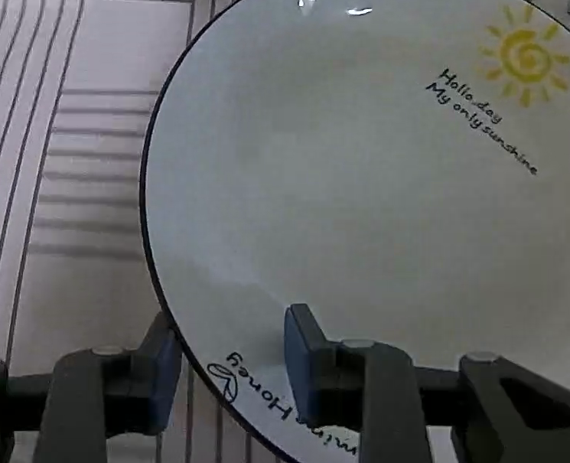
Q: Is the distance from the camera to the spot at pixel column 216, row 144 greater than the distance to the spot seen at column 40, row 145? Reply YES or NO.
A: NO
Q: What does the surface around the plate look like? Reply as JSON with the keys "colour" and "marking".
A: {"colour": "light grey", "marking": "dark lines"}
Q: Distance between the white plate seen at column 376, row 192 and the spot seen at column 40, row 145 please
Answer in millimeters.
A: 136 millimetres
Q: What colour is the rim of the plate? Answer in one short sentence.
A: The rim of the plate is black.
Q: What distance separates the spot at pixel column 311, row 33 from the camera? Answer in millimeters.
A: 195 millimetres
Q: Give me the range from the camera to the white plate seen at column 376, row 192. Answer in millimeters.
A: 195 millimetres
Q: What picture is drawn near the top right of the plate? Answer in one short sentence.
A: It is a sun with a swirl in the middle and short rays around it.
